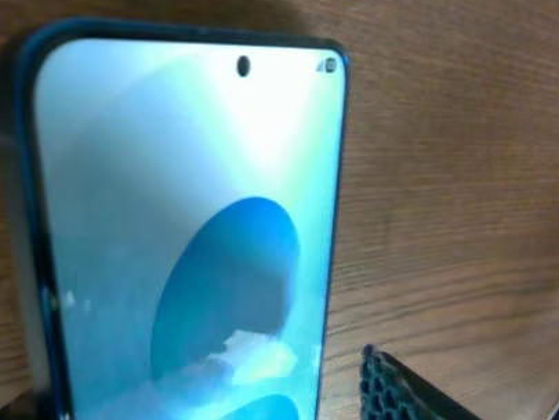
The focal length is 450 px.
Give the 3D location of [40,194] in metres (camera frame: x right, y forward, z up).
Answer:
(-0.035, 0.062, 0.002)

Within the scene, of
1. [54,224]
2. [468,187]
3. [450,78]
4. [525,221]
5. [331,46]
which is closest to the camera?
[54,224]

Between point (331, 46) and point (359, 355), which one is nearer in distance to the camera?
point (331, 46)

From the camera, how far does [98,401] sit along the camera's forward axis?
76 mm

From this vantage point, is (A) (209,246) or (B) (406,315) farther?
(B) (406,315)

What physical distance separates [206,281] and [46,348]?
1.19 inches

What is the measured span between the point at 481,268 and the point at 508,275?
0.074 ft

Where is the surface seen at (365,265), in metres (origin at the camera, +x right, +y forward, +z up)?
(0.025, 0.136, -0.017)

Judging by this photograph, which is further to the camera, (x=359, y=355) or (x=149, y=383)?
(x=359, y=355)

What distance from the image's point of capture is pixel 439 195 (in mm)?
147

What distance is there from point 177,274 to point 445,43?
100 mm

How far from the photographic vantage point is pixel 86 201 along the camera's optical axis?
66 millimetres

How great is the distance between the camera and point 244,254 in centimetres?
9.0

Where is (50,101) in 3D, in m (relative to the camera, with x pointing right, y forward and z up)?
(-0.032, 0.060, 0.015)

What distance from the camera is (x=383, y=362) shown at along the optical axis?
0.312 ft

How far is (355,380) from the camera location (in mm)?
150

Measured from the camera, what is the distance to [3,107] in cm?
6.4

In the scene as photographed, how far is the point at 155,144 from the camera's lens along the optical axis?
0.233 ft

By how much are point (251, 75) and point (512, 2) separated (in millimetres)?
105

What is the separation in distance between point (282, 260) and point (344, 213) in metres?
0.03

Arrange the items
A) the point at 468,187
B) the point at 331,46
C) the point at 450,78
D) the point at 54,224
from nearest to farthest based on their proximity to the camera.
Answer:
the point at 54,224
the point at 331,46
the point at 450,78
the point at 468,187

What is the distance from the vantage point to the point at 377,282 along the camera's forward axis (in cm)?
14.2

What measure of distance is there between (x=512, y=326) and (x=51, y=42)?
0.21 m
